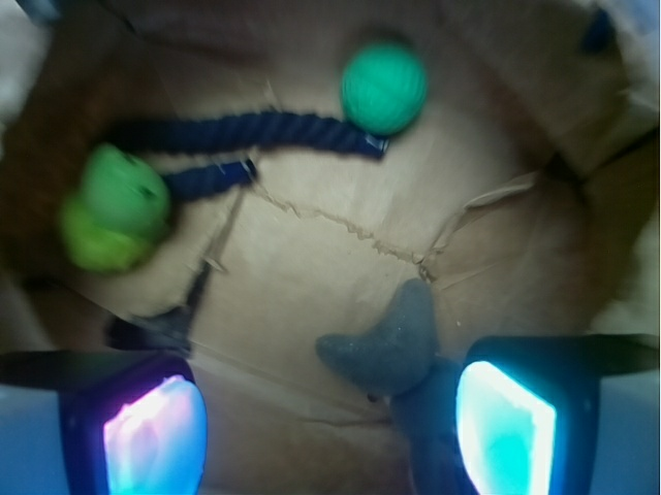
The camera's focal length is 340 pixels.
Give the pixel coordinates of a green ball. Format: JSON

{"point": [384, 87]}

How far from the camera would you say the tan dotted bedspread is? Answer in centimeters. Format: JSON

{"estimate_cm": null}

